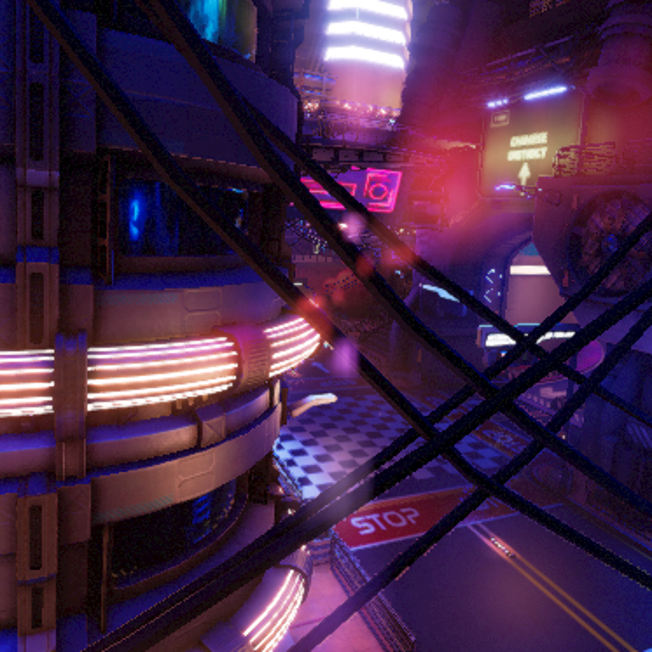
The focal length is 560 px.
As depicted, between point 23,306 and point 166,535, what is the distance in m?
4.39

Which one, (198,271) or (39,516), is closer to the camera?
(39,516)

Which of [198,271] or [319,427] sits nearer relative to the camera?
[198,271]

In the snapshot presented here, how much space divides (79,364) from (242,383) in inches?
80.8

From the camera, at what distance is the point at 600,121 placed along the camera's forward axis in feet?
85.0

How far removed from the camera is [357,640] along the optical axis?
1553 centimetres

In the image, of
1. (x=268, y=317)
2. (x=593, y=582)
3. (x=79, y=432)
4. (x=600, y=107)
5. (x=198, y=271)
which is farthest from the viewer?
(x=600, y=107)

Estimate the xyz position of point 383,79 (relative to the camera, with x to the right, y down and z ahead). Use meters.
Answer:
(6.30, -26.74, 58.20)

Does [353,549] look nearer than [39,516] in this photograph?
No

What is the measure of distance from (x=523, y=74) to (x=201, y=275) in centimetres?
2660

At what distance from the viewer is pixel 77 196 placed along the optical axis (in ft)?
22.5

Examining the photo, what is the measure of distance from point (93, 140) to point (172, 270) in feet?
6.82

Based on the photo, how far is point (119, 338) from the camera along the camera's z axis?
7.06 m

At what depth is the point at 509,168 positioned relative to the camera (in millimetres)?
30968

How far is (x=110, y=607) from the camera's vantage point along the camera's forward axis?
830 centimetres

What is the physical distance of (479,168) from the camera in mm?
33163

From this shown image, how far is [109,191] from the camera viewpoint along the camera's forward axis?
675 centimetres

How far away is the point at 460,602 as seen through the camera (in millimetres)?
17460

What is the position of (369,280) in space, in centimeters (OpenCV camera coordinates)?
(8, -9, 103)

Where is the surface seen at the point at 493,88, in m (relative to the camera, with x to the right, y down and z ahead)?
(10.60, -15.04, 33.69)

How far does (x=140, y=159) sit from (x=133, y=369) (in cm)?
262

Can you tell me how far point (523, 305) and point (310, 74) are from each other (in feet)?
123

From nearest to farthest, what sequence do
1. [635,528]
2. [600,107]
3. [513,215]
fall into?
1. [635,528]
2. [600,107]
3. [513,215]
